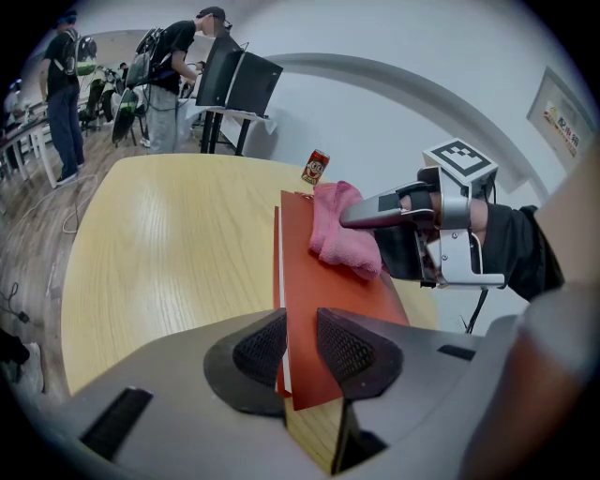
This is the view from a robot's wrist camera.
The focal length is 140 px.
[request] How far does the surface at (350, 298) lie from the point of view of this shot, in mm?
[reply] The surface at (350, 298) sits about 138 millimetres away.
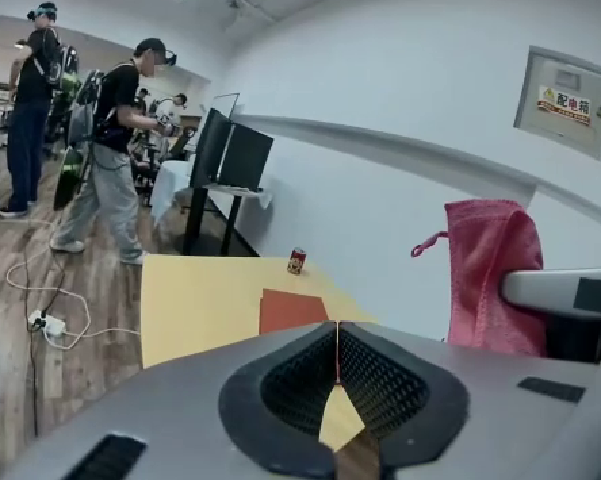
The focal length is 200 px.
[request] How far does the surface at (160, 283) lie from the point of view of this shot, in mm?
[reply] The surface at (160, 283) sits about 478 millimetres away.
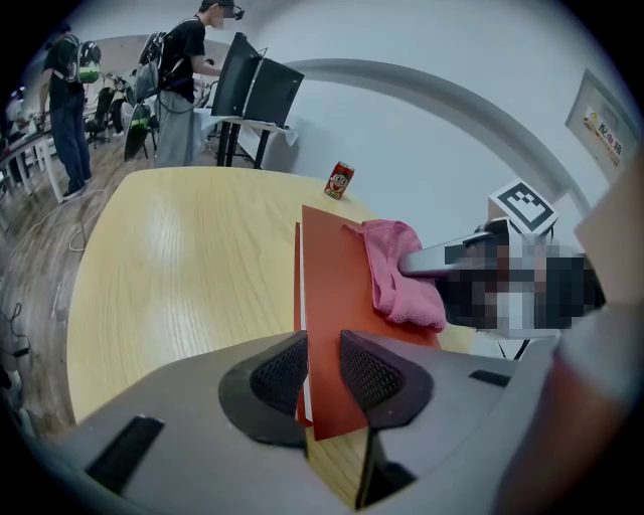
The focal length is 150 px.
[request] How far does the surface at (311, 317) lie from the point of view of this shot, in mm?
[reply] The surface at (311, 317) sits about 124 millimetres away.
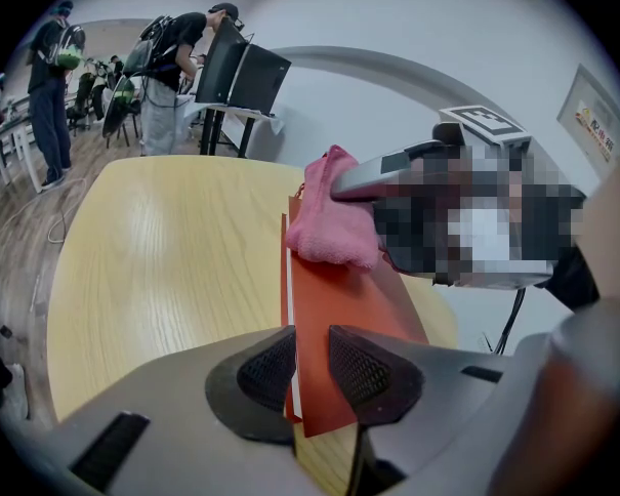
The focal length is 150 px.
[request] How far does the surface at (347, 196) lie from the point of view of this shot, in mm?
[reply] The surface at (347, 196) sits about 132 millimetres away.
